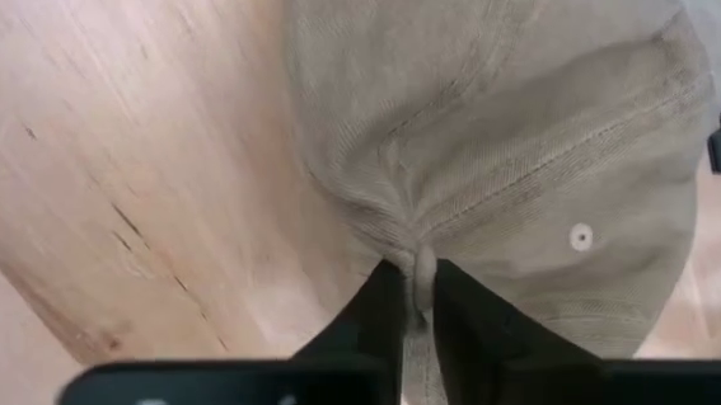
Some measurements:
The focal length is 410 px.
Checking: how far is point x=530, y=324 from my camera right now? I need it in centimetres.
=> 6.9
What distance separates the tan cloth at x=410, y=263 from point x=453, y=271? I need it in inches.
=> 0.4
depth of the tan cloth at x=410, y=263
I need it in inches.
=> 3.8
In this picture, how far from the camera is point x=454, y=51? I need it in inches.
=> 4.5
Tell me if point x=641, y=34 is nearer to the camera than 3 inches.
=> no
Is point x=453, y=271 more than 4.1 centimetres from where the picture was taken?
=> yes
